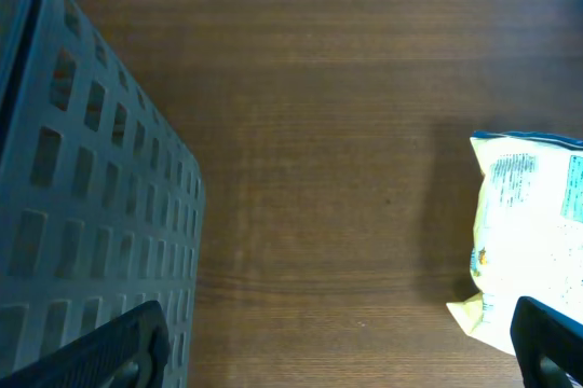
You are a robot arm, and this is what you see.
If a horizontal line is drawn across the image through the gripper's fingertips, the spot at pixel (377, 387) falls below it.
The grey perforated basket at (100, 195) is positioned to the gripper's left.
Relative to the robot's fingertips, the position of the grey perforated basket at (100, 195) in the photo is higher.
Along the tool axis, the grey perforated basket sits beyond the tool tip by 0.095 meters.
